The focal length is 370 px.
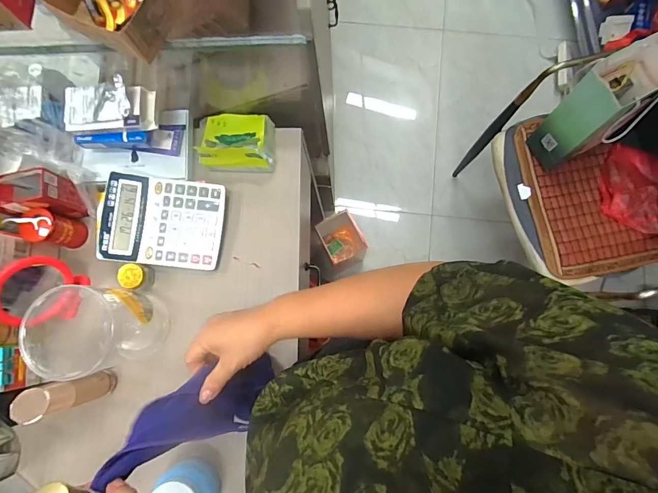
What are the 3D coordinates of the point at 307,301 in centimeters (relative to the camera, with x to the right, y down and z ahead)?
(-2.4, 6.2, 41.5)

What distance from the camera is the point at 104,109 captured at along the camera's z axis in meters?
0.55

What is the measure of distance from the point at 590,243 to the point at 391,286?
2.776 ft

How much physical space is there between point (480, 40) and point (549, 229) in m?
1.01

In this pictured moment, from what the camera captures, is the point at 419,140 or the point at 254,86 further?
the point at 419,140

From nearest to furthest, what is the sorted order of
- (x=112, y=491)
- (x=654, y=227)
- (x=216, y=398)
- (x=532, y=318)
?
1. (x=532, y=318)
2. (x=112, y=491)
3. (x=216, y=398)
4. (x=654, y=227)

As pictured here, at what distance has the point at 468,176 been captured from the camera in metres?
1.39

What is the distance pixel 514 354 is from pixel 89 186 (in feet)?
2.16

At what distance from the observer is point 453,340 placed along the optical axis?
24.9 centimetres

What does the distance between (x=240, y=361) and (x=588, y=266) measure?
3.130 ft

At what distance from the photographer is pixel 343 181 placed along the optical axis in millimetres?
1579

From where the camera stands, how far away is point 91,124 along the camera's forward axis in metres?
0.56

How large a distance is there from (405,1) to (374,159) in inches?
30.11

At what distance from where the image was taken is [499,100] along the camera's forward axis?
4.967 ft

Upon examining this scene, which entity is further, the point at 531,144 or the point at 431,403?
the point at 531,144

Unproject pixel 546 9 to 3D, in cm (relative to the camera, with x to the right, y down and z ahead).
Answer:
(92.7, -101.1, 155.7)

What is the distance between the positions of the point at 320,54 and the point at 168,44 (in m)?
0.93

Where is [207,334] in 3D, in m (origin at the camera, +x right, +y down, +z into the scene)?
(-0.135, 0.099, 0.424)

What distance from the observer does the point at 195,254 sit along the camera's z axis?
600 mm

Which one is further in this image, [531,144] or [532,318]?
[531,144]

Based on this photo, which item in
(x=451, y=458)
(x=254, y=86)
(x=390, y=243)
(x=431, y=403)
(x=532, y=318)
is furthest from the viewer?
(x=390, y=243)

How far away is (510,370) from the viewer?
201 millimetres

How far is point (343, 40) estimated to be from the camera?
160.9cm
